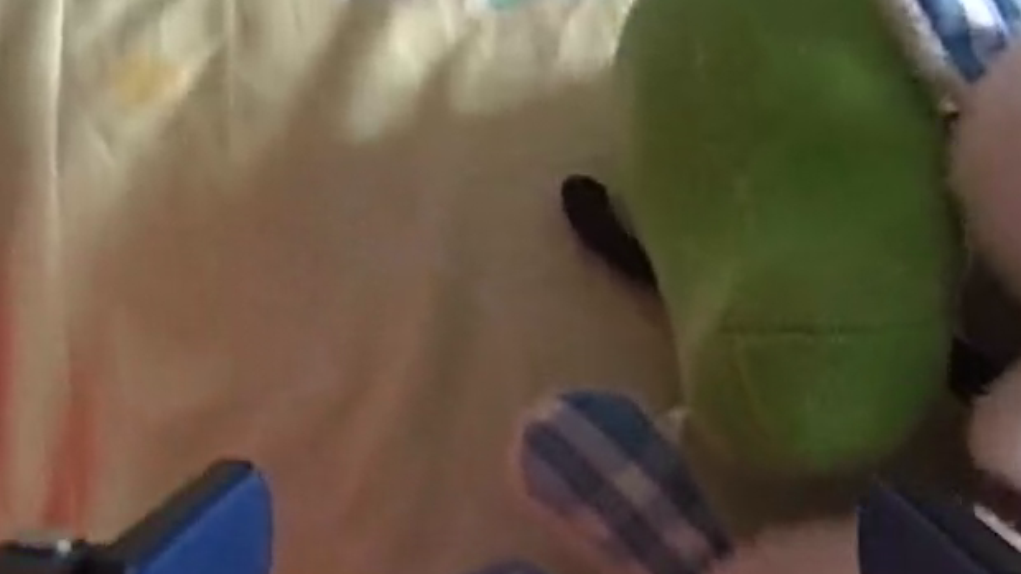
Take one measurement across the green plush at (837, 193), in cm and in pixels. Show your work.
True span ≈ 6.8 cm
Edge pixels: (643, 261), (948, 156)
Span in the image = √((948 − 643)² + (261 − 156)²) = 323 px
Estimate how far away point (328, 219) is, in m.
0.301
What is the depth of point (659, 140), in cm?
25.8
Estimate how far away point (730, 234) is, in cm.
23.5
